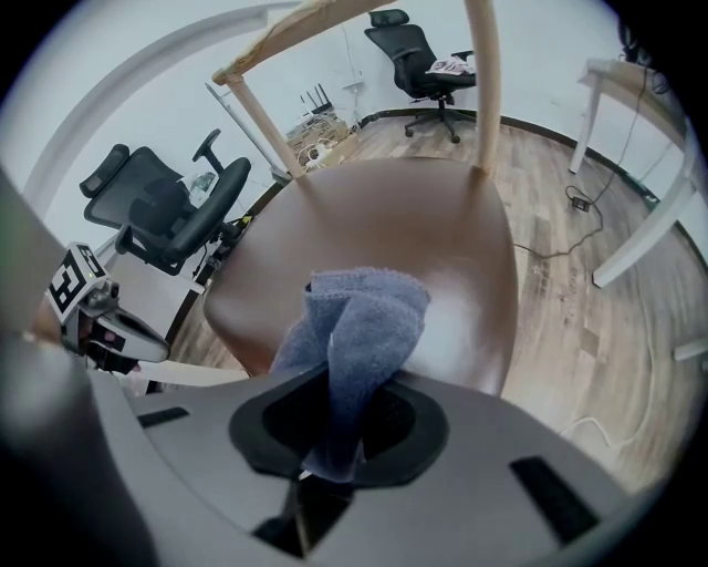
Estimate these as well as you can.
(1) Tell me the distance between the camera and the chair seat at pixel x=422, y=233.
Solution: 5.8 in
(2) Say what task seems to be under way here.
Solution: Wiping down a chair
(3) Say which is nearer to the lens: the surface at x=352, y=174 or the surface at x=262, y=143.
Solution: the surface at x=352, y=174
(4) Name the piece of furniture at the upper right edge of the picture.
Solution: A table with white legs
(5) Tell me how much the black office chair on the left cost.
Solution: I can't tell its price from a photo.
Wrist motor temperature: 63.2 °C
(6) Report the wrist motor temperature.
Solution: 63.2 °C
